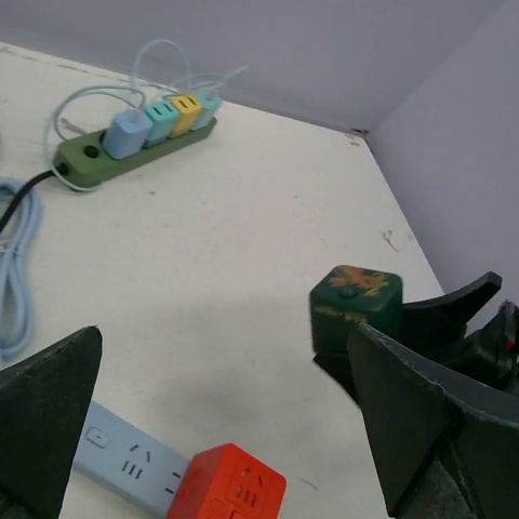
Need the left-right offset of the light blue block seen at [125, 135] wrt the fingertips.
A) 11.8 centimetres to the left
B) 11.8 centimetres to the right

A

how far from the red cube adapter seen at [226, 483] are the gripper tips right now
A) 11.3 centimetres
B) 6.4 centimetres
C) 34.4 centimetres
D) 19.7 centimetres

D

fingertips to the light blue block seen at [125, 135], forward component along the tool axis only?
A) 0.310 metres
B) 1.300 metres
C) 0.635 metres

A

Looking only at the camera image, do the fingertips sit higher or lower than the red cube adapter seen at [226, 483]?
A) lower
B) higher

B

